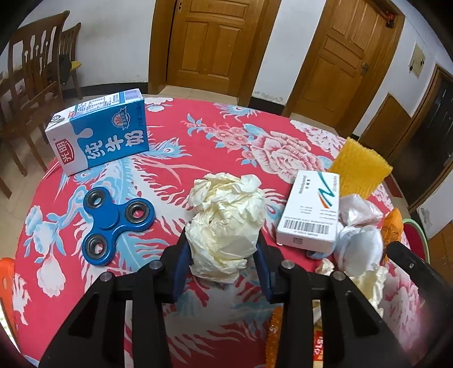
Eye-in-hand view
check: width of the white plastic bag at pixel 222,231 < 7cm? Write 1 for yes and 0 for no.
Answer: 1
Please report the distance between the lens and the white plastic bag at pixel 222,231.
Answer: Approximately 9.0cm
